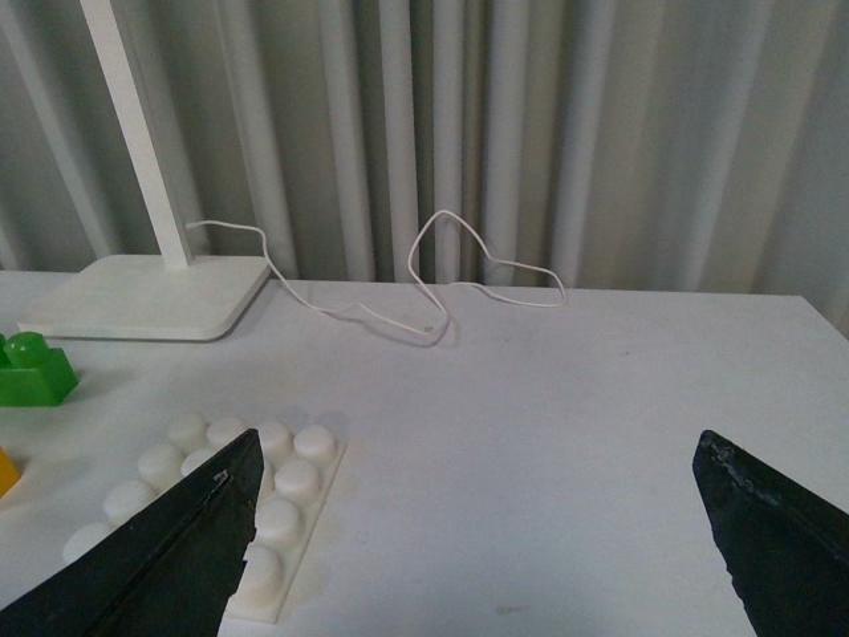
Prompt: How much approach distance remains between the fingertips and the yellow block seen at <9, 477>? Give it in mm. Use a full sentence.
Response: Looking down the gripper's axis, the fingertips are behind the yellow block seen at <9, 477> by 172 mm.

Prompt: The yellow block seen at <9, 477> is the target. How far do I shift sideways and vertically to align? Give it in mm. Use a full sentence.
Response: You point straight at the yellow block seen at <9, 477> after moving 283 mm to the left and 191 mm down.

